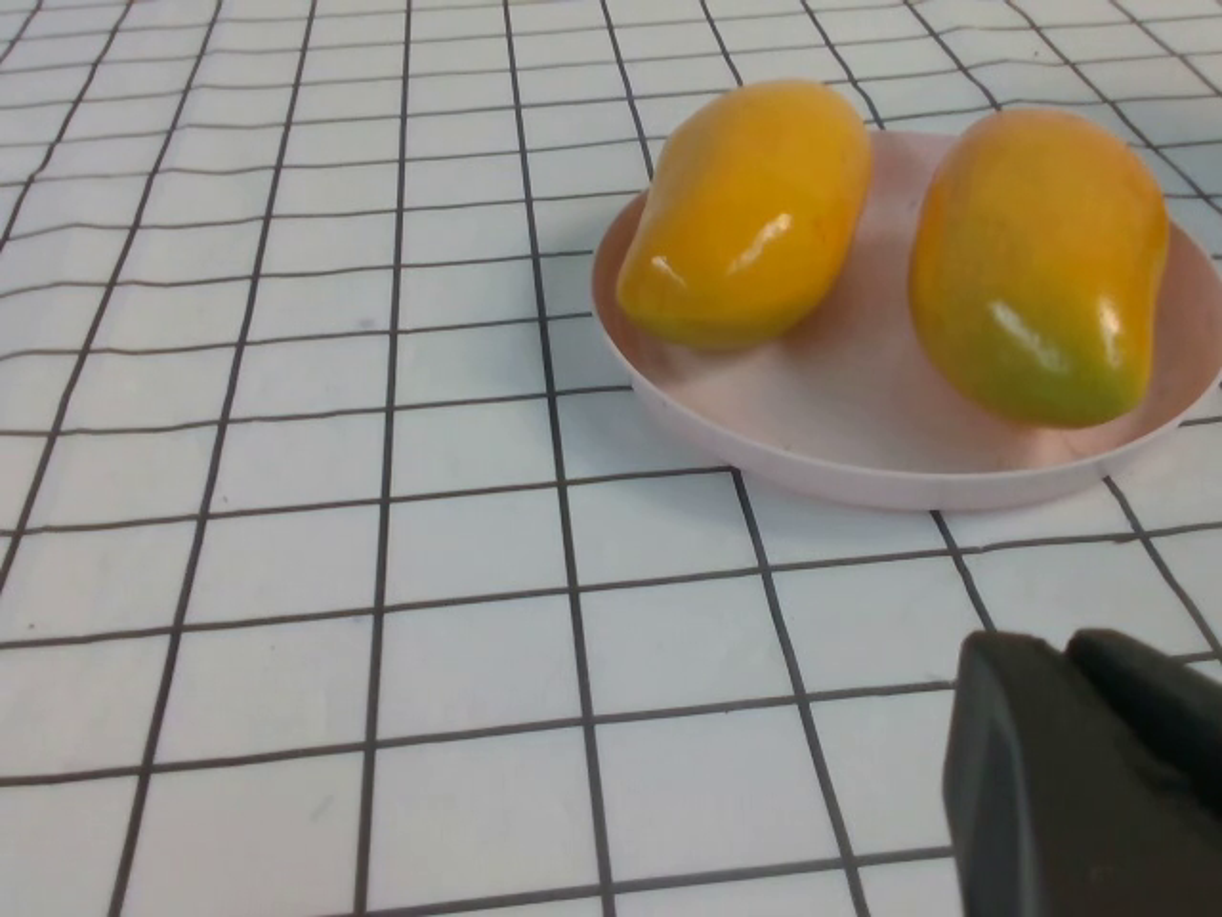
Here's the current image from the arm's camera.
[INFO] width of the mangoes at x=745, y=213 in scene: 0.060 m
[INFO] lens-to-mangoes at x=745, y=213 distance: 0.317 m
